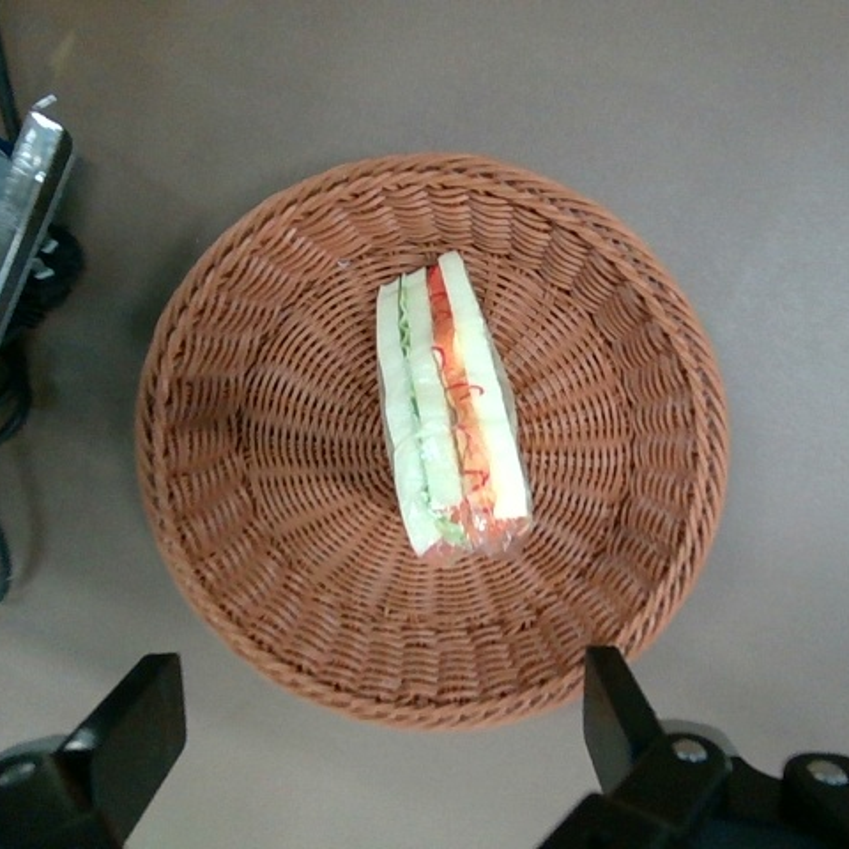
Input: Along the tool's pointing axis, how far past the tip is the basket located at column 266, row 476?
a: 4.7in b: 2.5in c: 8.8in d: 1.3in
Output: c: 8.8in
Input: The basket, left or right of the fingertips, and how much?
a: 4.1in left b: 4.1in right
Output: a: 4.1in left
